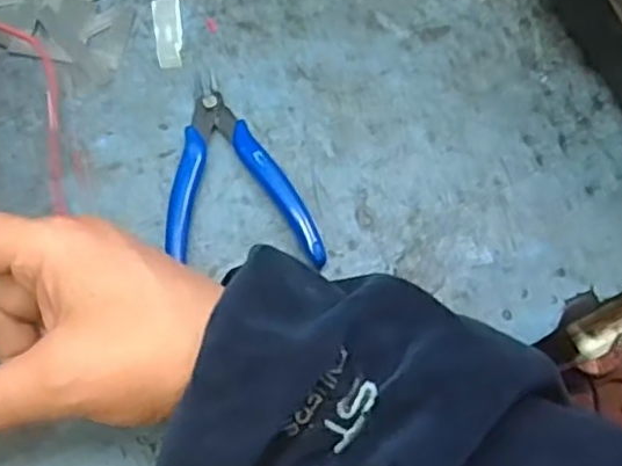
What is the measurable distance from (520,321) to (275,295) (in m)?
0.155

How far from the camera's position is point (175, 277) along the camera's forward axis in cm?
30.4

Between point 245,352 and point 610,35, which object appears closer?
point 245,352

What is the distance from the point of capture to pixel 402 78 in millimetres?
451

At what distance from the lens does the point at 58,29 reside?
43.2cm

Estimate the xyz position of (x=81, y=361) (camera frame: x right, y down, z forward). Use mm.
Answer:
(-85, 48, 273)

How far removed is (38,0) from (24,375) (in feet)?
0.852

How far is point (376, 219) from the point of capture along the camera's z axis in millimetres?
412

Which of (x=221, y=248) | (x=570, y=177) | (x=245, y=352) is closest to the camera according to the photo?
(x=245, y=352)

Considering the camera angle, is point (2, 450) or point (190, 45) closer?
point (2, 450)

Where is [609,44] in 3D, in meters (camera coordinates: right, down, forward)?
(0.161, -0.103, 0.442)

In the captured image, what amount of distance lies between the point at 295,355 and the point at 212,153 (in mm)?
169

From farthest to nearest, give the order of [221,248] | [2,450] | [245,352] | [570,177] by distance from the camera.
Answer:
[570,177]
[221,248]
[2,450]
[245,352]

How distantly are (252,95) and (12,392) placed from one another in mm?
226

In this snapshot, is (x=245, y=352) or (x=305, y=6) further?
(x=305, y=6)

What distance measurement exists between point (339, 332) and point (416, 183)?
15.5 cm

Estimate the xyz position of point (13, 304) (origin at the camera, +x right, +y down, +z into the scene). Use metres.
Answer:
(-0.129, 0.031, 0.315)

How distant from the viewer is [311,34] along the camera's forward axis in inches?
18.00

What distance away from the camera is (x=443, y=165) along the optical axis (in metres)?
0.429

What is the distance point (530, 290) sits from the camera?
0.405 meters

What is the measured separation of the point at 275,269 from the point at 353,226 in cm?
10.9

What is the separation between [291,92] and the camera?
0.437 metres

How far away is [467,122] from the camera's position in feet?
1.453
